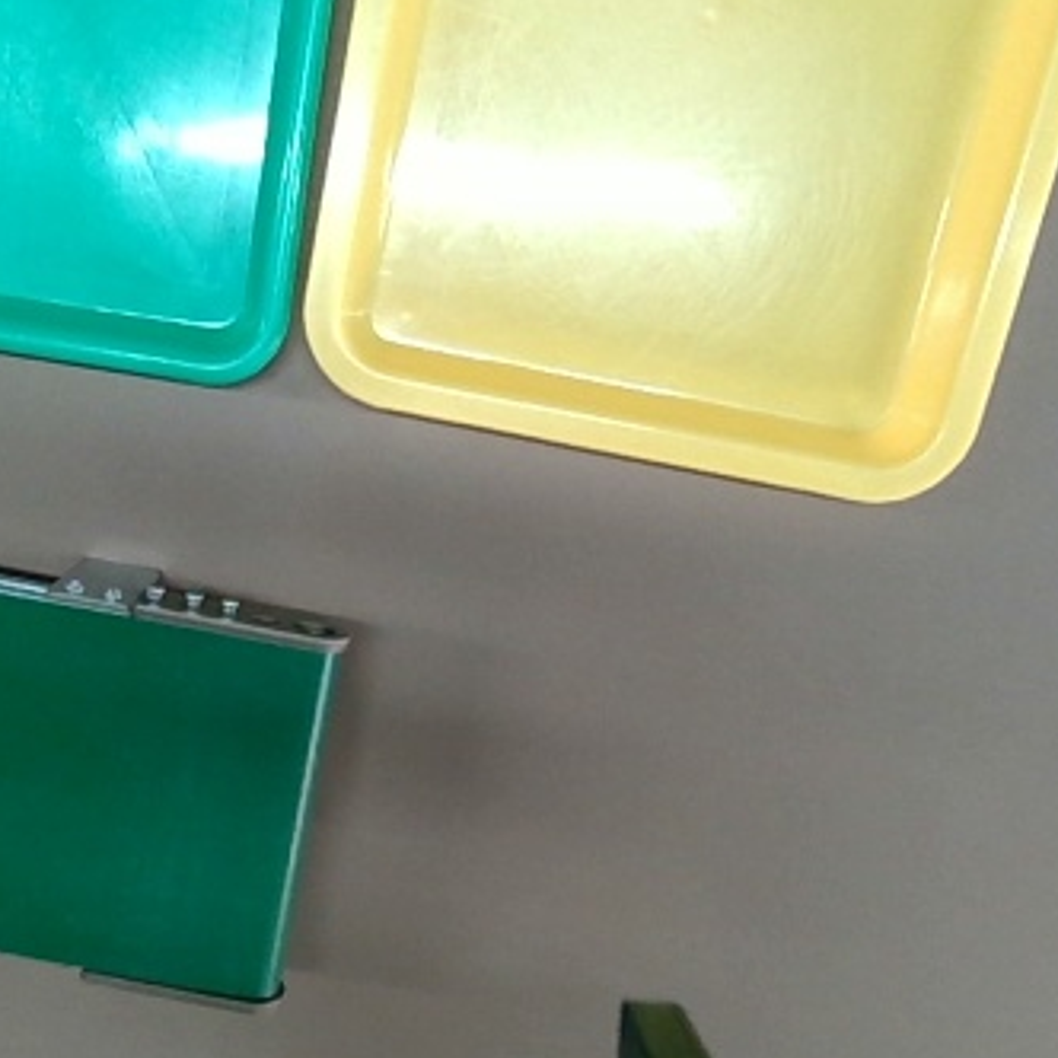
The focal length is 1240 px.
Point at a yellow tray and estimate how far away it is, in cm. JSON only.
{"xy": [712, 84], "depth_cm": 47.4}
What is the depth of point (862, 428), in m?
0.498
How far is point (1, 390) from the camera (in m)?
0.519
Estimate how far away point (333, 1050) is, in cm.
57.9
